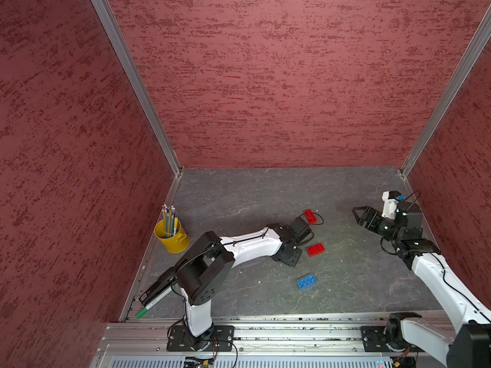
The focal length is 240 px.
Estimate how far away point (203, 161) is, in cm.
123.5
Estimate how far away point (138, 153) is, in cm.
93.6
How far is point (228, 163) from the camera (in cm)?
124.3
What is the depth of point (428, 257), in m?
0.56
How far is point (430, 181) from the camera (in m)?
1.08
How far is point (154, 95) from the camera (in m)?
0.96
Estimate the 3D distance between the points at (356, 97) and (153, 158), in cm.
90.6
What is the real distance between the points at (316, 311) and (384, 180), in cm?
72.5
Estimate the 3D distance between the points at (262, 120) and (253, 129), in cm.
7.3
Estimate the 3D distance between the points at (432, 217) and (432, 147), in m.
0.31
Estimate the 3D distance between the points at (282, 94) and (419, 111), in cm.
59.1
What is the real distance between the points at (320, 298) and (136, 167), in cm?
85.2
